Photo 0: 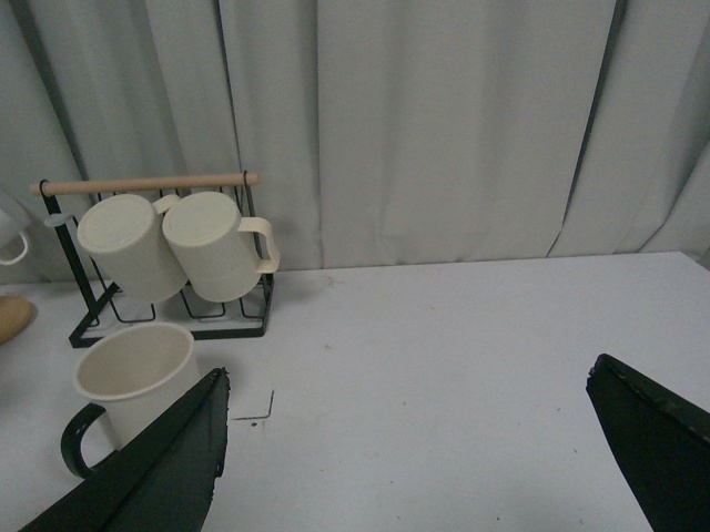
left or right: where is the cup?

left

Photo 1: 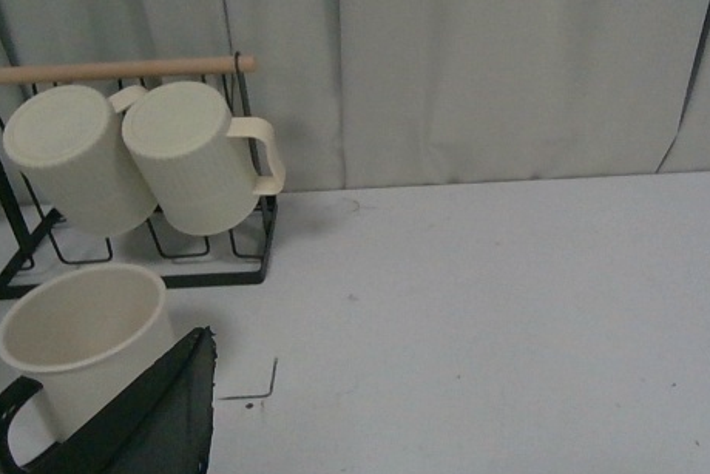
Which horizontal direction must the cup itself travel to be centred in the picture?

right

